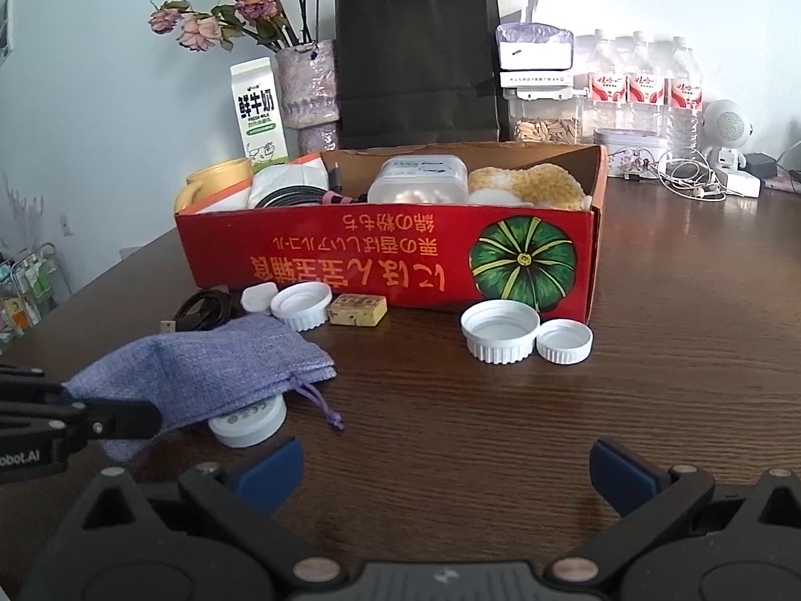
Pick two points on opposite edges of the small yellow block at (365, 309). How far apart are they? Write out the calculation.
Physical span ≈ 3.7 cm
Edges: (328, 308), (386, 311)
Apparent span = √((386 − 328)² + (311 − 308)²) = 58 px
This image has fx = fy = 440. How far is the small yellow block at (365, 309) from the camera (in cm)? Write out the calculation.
Depth = focal length × physical span / apparent span = 440 × 3.7 / 58 = 28.1 cm
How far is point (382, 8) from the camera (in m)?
0.534
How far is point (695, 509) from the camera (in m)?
0.072
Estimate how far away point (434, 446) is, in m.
0.183
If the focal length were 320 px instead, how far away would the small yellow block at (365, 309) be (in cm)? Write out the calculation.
Depth = focal length × physical span / apparent span = 320 × 3.7 / 58 = 20.4 cm
